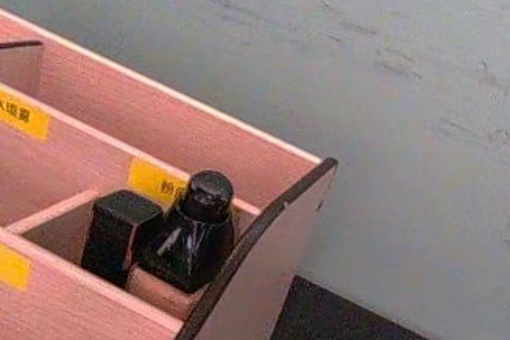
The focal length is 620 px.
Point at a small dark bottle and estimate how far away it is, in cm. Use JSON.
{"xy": [189, 250], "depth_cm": 21.7}
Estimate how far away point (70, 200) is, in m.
0.254
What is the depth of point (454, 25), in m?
0.372
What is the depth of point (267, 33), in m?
0.407
